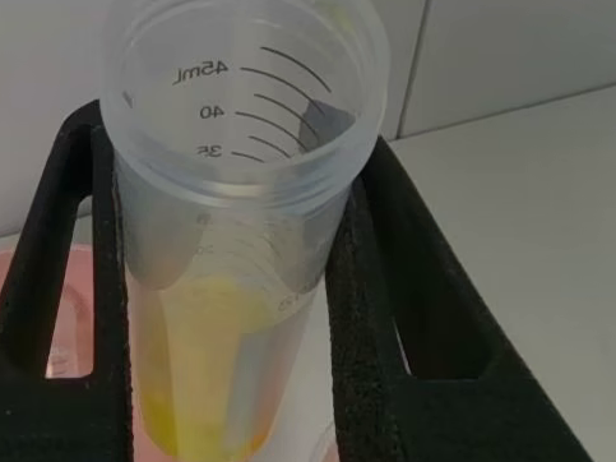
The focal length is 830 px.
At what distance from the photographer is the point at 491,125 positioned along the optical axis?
47.5 centimetres

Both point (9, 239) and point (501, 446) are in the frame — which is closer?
point (501, 446)

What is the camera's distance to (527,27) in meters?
0.432

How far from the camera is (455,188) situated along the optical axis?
1.474ft

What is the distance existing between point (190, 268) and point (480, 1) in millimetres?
330

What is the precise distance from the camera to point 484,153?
46.3cm

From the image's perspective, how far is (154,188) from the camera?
0.099 m

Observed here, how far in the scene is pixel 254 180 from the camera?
0.315ft

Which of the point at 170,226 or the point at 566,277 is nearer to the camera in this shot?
the point at 170,226

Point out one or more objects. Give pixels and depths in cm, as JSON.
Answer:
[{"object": "held tube", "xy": [223, 313], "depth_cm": 11.7}]

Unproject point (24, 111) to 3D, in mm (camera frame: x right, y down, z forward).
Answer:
(-125, -52, 348)

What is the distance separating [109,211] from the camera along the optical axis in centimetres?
10.3

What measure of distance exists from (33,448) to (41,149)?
0.321m

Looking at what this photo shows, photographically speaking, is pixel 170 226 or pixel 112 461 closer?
pixel 112 461

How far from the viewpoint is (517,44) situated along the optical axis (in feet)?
1.445

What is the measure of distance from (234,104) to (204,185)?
0.031 m

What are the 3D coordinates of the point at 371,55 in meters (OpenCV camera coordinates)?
(0.008, -0.022, 0.107)
